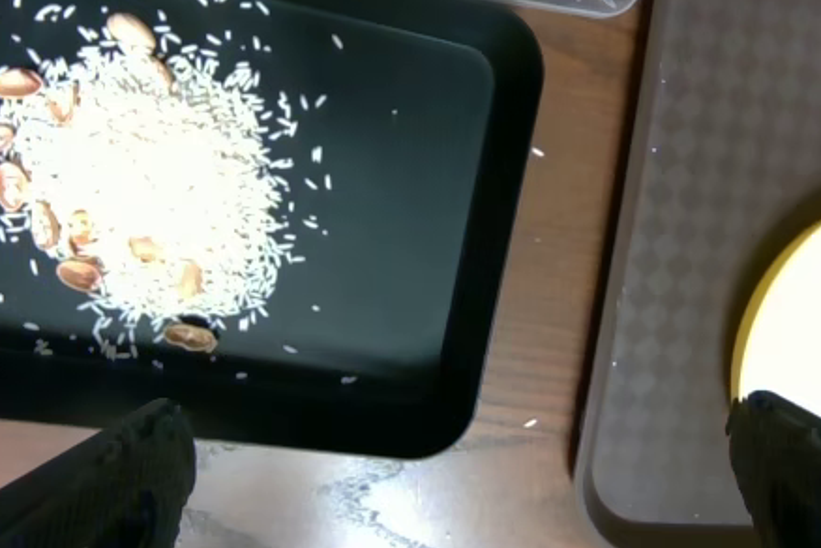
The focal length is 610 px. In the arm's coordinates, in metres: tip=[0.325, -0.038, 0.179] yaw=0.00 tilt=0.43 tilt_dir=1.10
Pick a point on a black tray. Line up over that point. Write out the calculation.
Black tray: at (428, 81)
Going straight down, the gripper lands at: (369, 257)
Gap right in the image ≈ 0.026 m
Gap up in the image ≈ 0.078 m
Image right, in the arm's axes = (cos(yaw), sin(yaw)) = (cos(0.00), sin(0.00)) = (1.000, 0.000)
Image up, in the arm's axes = (-sin(yaw), cos(yaw)) = (0.000, 1.000)
Move = gap right * image right + gap up * image up = 0.026 * (1.000, 0.000) + 0.078 * (0.000, 1.000) = (0.026, 0.078) m
Goal = tip + move = (0.325, -0.038) + (0.026, 0.078) = (0.351, 0.040) m
Length of the move = sqrt(0.026^2 + 0.078^2) = 0.082 m
Lined up before the move (within 0.02 m)? 0.082 >= 0.02, so no
